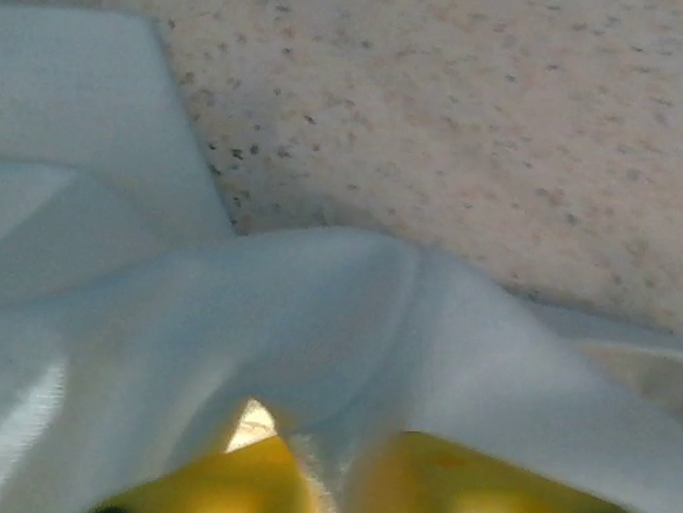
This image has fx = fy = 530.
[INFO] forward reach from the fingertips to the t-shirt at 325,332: 46 mm
